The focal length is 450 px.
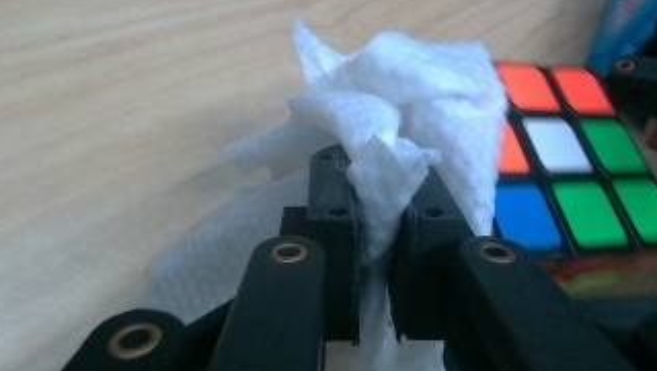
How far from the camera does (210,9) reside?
0.180 meters

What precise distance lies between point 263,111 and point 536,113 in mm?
91

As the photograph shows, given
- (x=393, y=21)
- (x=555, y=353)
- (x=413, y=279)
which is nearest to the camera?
(x=555, y=353)

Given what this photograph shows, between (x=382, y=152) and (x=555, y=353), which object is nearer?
(x=555, y=353)

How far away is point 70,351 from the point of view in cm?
11.2

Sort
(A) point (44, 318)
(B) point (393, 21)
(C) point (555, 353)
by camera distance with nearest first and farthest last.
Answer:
(C) point (555, 353)
(A) point (44, 318)
(B) point (393, 21)

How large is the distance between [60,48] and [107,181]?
57 mm

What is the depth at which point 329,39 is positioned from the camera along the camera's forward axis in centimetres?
18.9

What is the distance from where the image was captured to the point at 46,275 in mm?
118

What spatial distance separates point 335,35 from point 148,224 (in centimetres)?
11.3

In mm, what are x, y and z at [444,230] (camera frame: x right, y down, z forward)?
(19, 7, 73)

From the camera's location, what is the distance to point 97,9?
0.165 meters

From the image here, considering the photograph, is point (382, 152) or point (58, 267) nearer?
point (382, 152)

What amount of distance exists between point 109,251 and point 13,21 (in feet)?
0.312

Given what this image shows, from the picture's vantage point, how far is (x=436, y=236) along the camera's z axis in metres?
0.073

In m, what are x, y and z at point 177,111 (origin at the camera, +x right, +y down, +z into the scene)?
(-0.052, -0.026, 0.152)

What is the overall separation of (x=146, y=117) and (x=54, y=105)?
28 mm

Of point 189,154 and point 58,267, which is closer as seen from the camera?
point 58,267

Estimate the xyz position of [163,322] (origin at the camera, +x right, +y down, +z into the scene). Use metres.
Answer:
(-0.023, 0.019, 0.062)

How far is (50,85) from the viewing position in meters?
0.145

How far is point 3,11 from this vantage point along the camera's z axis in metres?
0.154

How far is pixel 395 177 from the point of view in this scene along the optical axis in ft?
0.258
